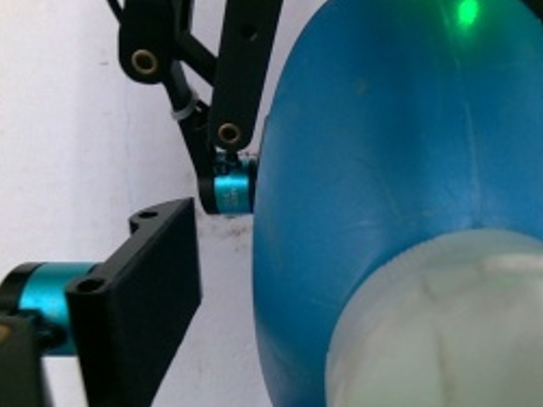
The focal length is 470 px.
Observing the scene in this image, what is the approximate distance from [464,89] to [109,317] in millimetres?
68

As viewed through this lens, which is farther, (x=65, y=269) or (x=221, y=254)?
(x=221, y=254)

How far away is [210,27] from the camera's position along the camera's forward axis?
0.916ft

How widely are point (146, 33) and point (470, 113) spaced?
0.09 m

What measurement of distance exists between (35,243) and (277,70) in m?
0.17

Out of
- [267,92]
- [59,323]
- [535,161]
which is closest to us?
[535,161]

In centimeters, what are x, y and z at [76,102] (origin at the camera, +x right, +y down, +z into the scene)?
(-11.1, -5.8, 28.6)

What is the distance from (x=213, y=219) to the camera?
0.930 feet

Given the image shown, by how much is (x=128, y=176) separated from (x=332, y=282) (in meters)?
0.23

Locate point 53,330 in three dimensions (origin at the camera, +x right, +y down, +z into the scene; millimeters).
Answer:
(-38, 22, 86)

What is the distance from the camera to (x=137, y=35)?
121 millimetres

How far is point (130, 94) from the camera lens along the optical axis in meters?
0.28

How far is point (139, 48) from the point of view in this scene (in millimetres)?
123

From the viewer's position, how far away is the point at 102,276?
8.6cm

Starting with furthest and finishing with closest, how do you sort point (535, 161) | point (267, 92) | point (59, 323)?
point (267, 92)
point (59, 323)
point (535, 161)

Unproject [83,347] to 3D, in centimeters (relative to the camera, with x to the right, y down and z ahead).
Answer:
(-3.2, 2.5, 8.3)

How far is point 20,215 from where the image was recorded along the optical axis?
0.29 meters

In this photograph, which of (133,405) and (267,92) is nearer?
(133,405)

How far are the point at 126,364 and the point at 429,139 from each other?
64mm

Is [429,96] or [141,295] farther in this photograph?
[141,295]

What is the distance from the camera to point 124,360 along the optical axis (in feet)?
0.28

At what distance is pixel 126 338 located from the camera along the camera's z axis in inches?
3.34

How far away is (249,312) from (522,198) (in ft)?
0.77
